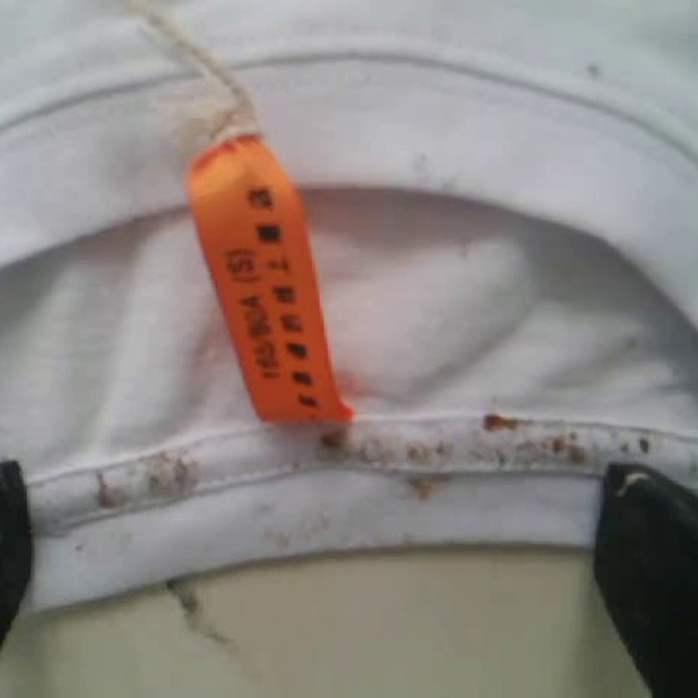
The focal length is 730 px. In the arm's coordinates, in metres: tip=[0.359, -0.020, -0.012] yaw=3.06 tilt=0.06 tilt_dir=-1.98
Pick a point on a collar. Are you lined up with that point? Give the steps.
Collar: pixel (460, 141)
Going straight down, the gripper lands at: (317, 497)
Gap right in the picture ≈ 0.021 m
Gap up in the picture ≈ 0.060 m
Picture right, in the arm's axes = (cos(yaw), sin(yaw)) = (cos(3.06), sin(3.06)) = (-0.997, 0.082)
Picture up, in the arm's axes = (-sin(yaw), cos(yaw)) = (-0.082, -0.997)
Move = gap right × picture right + gap up × picture up = 0.021 × (-0.997, 0.082) + 0.060 × (-0.082, -0.997) = (-0.026, -0.058) m
Goal = tip + move = (0.359, -0.020) + (-0.026, -0.058) = (0.333, -0.078) m
Length of the move = √((-0.026)² + (-0.058)²) = 0.064 m
Lined up (within 0.02 m)? 0.064 ≥ 0.02, so no
